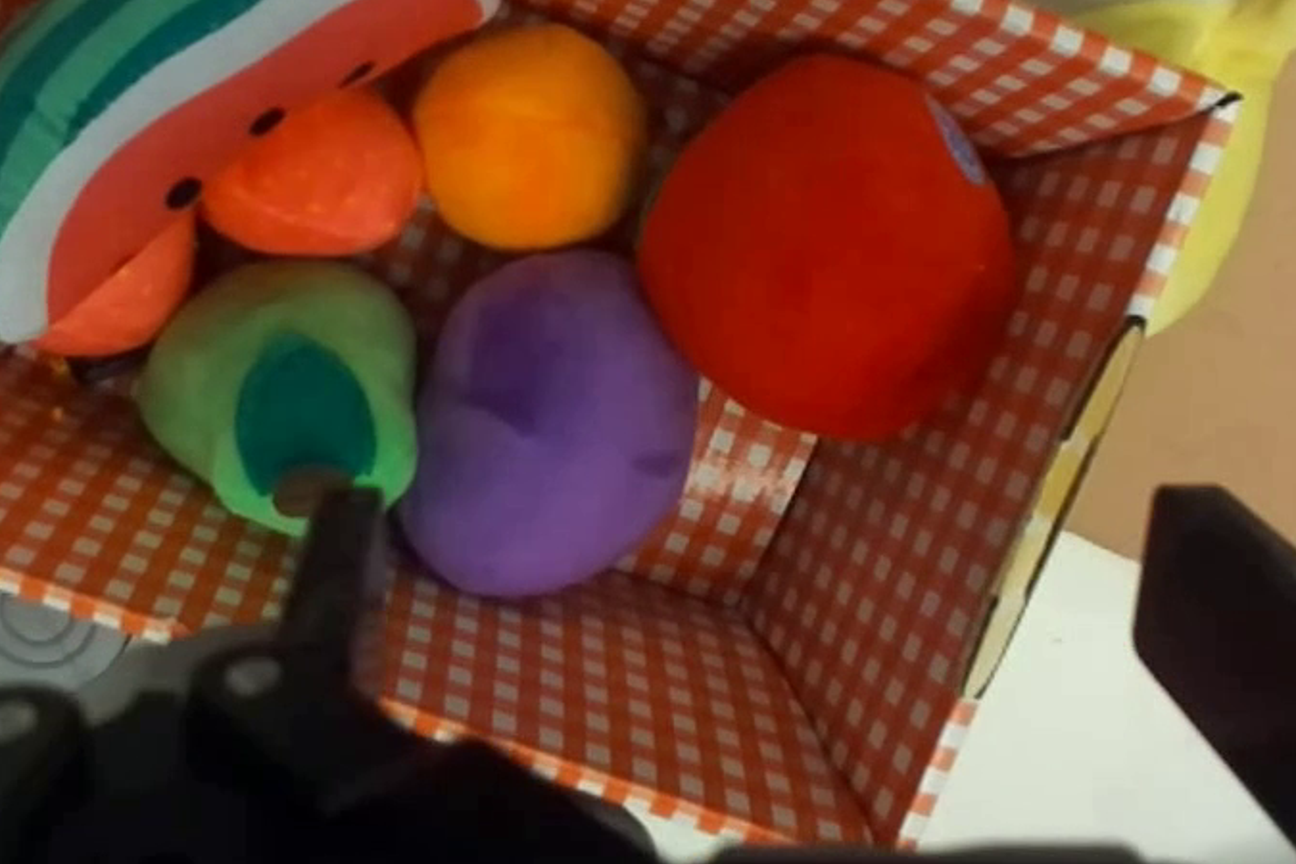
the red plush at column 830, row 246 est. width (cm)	7.3
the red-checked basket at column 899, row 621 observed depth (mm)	317
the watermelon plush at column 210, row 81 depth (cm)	26.4
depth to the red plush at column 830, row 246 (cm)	28.1
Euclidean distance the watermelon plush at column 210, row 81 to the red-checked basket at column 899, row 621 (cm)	19.0
